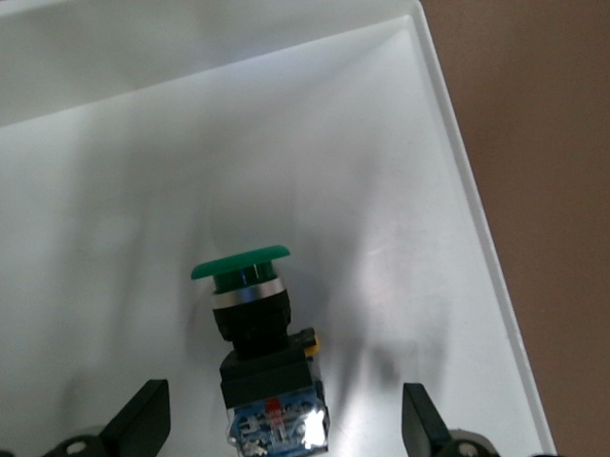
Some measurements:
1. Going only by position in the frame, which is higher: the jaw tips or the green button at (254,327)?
the green button at (254,327)
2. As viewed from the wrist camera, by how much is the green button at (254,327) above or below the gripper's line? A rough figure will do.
up 3 cm
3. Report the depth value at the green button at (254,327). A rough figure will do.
15 cm
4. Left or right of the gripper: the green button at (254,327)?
left
